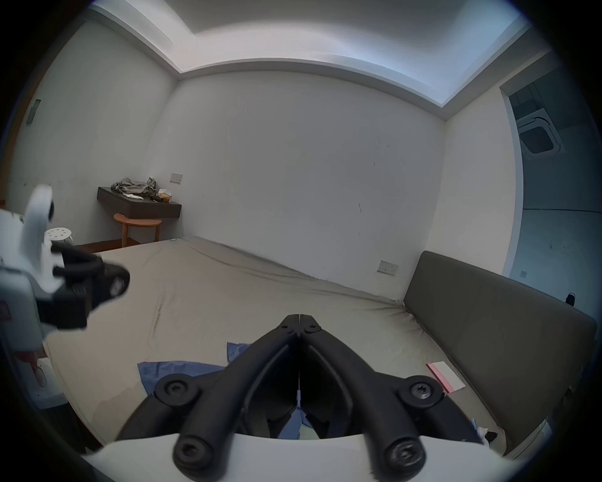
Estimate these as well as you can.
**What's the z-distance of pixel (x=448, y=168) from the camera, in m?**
~1.125 meters

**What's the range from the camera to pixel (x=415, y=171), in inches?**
~49.4 inches

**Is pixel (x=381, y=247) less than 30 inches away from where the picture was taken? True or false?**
false

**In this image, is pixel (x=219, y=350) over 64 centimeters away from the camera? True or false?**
false

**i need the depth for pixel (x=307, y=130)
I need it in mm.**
~1318 millimeters

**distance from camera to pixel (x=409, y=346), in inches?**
~28.0 inches

